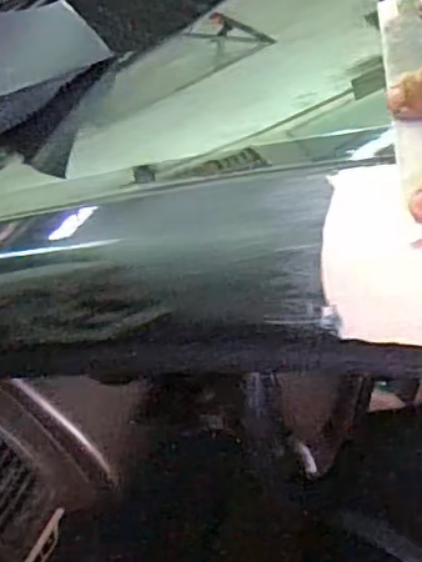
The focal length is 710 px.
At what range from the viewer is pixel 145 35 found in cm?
257.7

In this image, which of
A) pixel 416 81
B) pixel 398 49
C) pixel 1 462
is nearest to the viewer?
pixel 416 81

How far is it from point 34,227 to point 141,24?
140.9cm

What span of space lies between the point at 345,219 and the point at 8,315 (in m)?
0.98

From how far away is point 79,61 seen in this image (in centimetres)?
54.8

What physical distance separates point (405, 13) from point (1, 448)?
56.5cm

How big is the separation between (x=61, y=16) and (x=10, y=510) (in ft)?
1.55

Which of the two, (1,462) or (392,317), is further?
(1,462)

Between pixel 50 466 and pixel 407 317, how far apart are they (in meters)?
0.55

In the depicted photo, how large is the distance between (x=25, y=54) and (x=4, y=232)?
2.924 feet

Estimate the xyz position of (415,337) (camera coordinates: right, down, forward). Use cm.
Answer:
(8.6, 2.4, 30.0)

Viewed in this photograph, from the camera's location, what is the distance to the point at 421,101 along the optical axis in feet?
0.99

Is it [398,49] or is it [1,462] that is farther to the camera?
[1,462]

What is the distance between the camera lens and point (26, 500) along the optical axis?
0.73m

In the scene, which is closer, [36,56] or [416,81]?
[416,81]

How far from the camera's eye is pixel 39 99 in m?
0.53

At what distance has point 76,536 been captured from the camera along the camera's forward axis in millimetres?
1079

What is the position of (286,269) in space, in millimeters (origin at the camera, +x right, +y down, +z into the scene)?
(34, -5, 317)

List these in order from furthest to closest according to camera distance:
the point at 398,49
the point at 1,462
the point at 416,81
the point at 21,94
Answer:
the point at 1,462, the point at 21,94, the point at 398,49, the point at 416,81

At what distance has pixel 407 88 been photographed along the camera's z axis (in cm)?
30.7

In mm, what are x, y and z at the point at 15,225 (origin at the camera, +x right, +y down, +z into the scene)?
(-384, -110, 1388)

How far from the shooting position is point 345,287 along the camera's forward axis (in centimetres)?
30.8

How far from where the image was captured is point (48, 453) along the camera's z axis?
751 mm
